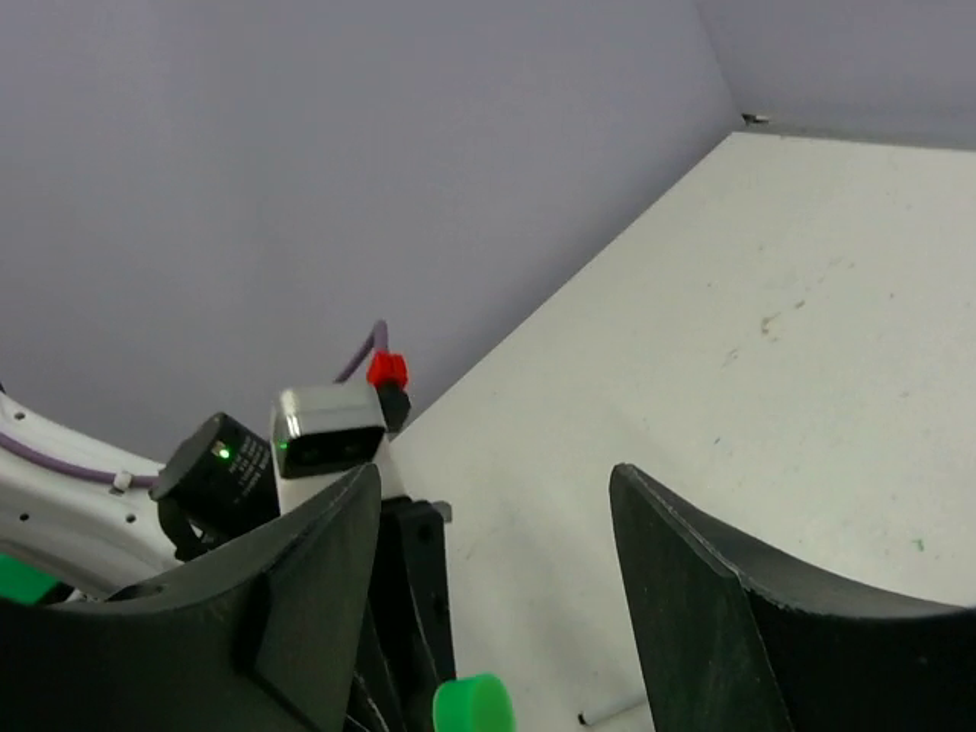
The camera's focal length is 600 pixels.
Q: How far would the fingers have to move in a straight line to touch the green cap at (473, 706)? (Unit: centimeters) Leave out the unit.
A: 9.0
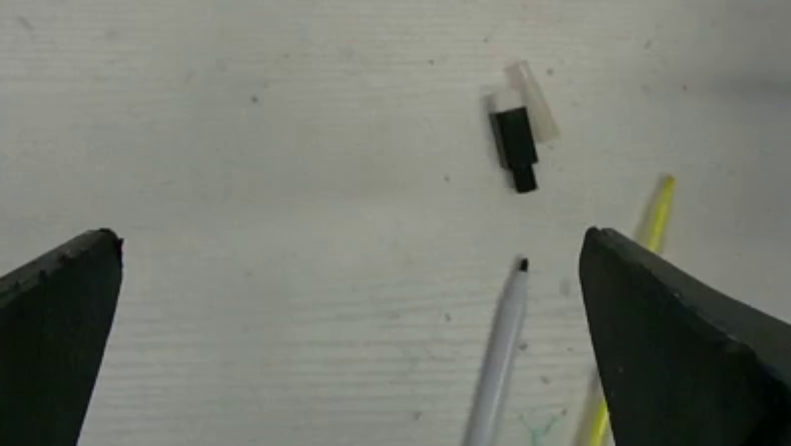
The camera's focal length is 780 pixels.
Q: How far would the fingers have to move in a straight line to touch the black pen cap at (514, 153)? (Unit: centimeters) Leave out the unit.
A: 16.3
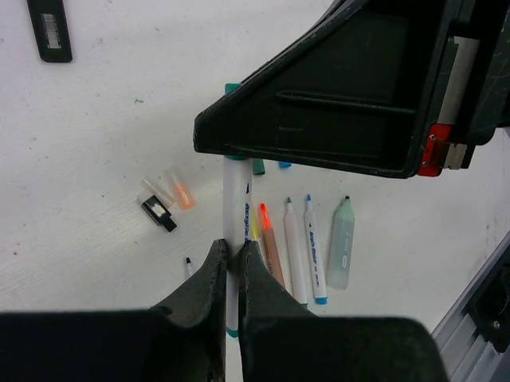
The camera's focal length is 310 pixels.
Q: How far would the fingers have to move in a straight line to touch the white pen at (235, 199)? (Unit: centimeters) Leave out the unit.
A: 2.6
